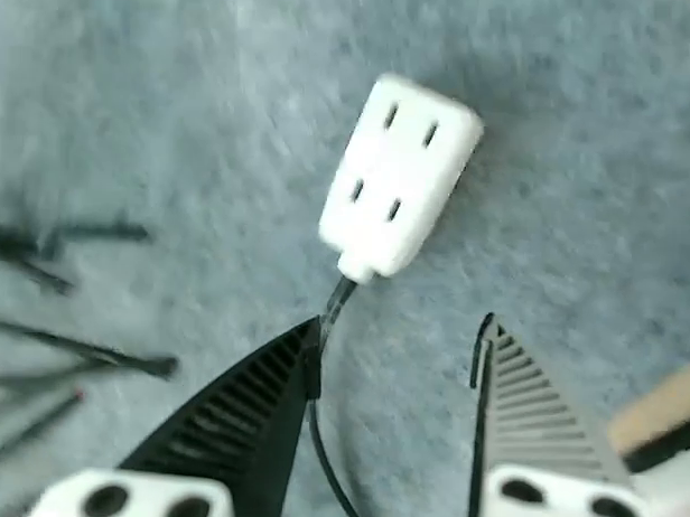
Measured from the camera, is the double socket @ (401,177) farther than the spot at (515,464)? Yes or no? Yes.
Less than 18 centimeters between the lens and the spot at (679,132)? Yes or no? Yes.
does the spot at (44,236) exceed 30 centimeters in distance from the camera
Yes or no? No.
